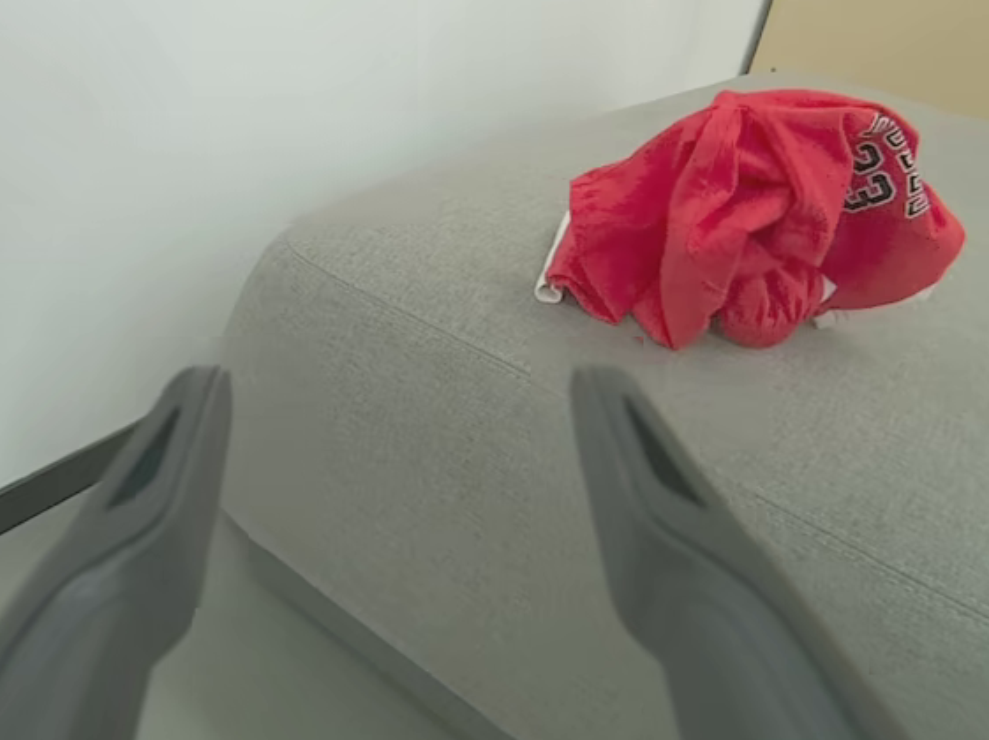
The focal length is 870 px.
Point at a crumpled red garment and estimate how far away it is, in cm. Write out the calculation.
Pixel: (728, 224)
Edges: (545, 289), (918, 160)
Span in pixels = sqrt((918 - 545)**2 + (289 - 160)**2) = 395 px
Physical span ~ 19.7 cm
Distance = focal length * physical span / span in pixels = 870 * 19.7 / 395 = 43.4 cm
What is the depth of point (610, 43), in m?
1.332
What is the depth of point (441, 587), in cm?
50.3
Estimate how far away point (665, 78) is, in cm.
158.2
